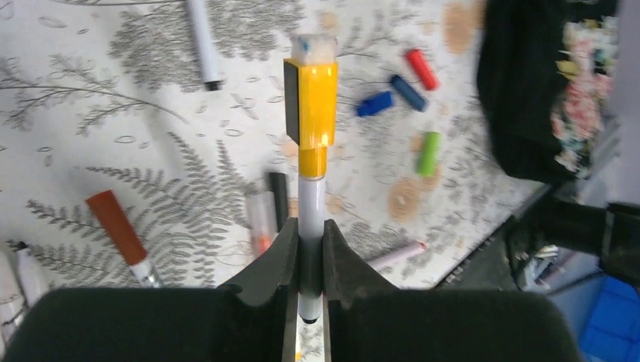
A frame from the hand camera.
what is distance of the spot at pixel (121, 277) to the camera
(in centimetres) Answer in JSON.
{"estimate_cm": 18.0}

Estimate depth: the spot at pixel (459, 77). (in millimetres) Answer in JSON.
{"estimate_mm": 329}

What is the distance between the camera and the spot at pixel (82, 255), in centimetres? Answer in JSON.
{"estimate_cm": 16.9}

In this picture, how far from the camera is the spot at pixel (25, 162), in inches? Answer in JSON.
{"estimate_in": 6.0}

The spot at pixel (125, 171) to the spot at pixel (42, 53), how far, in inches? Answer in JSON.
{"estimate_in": 2.5}

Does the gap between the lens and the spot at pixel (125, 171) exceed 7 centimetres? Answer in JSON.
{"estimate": true}

